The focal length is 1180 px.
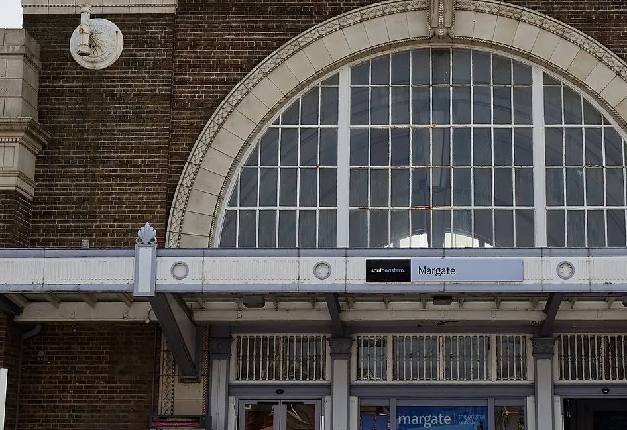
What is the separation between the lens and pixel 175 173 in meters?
17.6

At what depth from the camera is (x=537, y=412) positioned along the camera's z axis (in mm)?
16640

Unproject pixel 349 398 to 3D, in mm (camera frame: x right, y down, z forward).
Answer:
(524, 2617, 16926)

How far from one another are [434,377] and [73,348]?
515cm

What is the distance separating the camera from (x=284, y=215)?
57.4ft

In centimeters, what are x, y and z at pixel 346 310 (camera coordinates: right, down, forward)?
(46, 133, 1654)

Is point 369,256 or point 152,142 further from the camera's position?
point 152,142

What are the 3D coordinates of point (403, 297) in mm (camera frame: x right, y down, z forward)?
(1226, 1122, 15939)

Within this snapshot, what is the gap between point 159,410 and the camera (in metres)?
17.1

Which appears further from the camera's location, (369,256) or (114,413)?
(114,413)

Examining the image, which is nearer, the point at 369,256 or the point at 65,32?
the point at 369,256

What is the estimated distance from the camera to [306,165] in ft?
57.8

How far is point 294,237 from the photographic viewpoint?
17.4m

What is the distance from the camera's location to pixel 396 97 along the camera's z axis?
58.1 ft

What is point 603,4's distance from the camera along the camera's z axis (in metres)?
17.4

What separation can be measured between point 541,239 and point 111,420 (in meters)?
6.62

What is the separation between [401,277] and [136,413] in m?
4.92

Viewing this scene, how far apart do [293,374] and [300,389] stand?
9.4 inches

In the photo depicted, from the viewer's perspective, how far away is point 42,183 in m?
17.8

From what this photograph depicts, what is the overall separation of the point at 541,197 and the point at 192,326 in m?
5.34

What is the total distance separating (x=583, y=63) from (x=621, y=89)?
2.25ft
